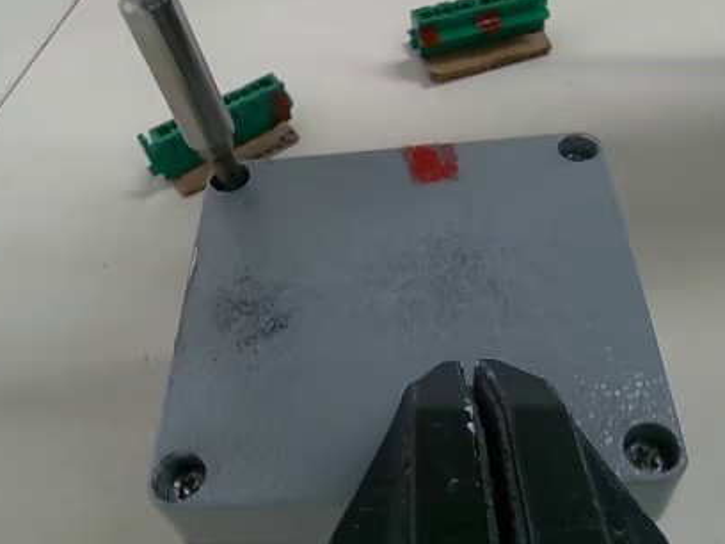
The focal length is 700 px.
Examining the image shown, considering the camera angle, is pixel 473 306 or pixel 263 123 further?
pixel 263 123

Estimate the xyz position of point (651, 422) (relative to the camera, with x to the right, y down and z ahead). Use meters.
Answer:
(0.040, 0.021, 0.094)

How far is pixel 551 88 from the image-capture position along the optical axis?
23.7 centimetres

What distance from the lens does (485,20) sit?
0.24 metres

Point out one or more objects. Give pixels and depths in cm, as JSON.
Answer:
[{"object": "lid", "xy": [413, 324], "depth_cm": 11.0}]

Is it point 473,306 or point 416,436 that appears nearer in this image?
point 416,436

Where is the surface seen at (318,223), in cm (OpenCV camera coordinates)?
(-0.8, -0.9, 12.7)

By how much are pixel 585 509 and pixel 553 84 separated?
0.657 feet

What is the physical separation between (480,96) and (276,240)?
135 millimetres

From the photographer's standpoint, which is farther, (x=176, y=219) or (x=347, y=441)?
(x=176, y=219)

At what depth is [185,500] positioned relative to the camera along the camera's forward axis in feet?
0.32

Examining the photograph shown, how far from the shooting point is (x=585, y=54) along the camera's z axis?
0.25m

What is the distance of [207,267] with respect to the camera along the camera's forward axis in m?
0.12

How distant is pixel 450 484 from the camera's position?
6.4 cm

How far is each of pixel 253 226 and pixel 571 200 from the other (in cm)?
5.7

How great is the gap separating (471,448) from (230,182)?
8.4 centimetres

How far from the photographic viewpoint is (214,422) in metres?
0.10

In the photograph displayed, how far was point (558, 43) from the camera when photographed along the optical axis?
9.97 inches
